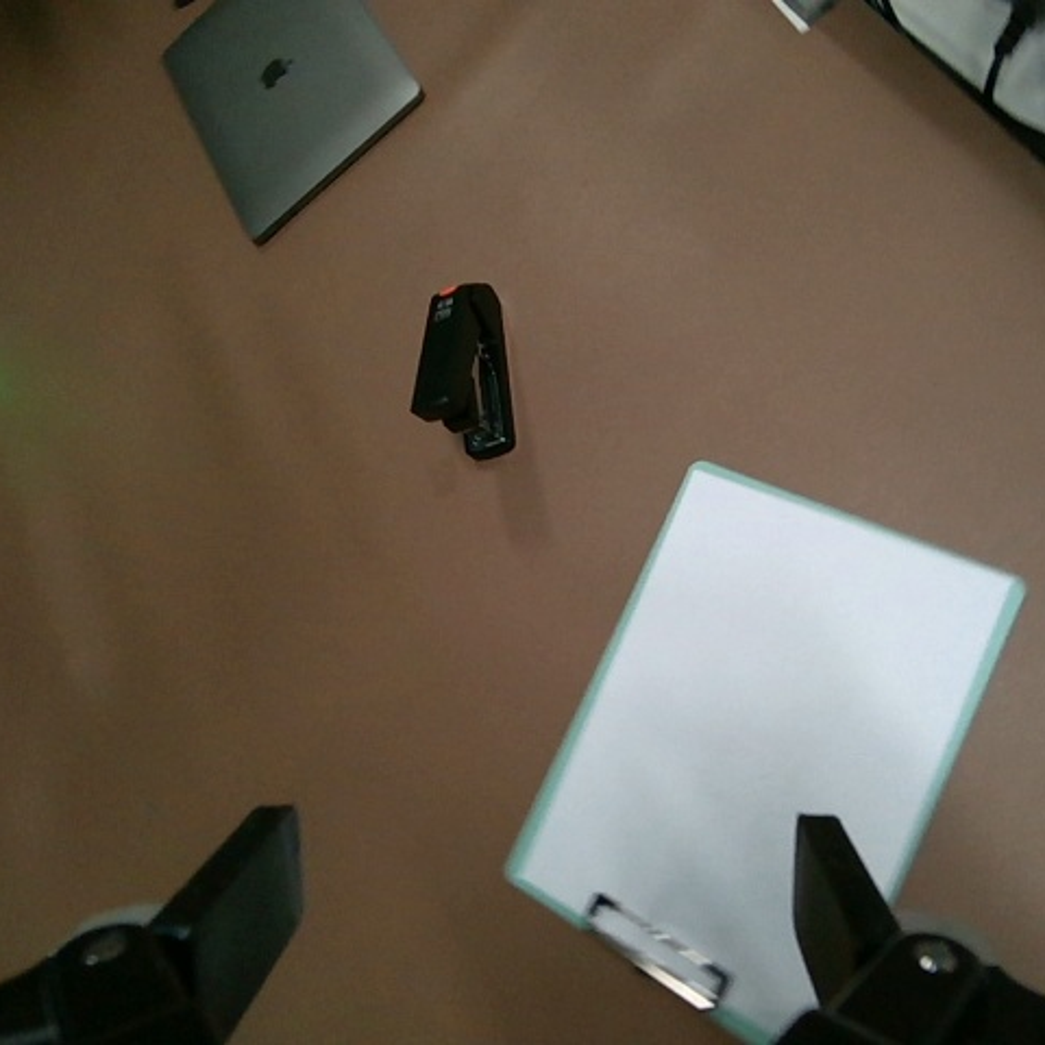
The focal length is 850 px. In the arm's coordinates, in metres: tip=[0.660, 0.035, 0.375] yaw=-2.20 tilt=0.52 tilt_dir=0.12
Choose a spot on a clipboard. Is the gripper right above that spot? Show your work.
Clipboard: at (795, 665)
Going straight down, the gripper lands at: (815, 769)
Gap right in the picture ≈ -0.008 m
Gap up in the picture ≈ 0.062 m
Picture right, in the arm's axes = (cos(yaw), sin(yaw)) = (cos(-2.20), sin(-2.20)) = (-0.589, -0.808)
Picture up, in the arm's axes = (-sin(yaw), cos(yaw)) = (0.808, -0.589)
Move = gap right * picture right + gap up * picture up = -0.008 * (-0.589, -0.808) + 0.062 * (0.808, -0.589) = (0.055, -0.030) m
New position = tip + move = (0.660, 0.035) + (0.055, -0.030) = (0.715, 0.005) m
Length of the move = sqrt(0.055^2 + (-0.030)^2) = 0.063 m
Lined up (within 0.02 m)? 0.063 >= 0.02, so no
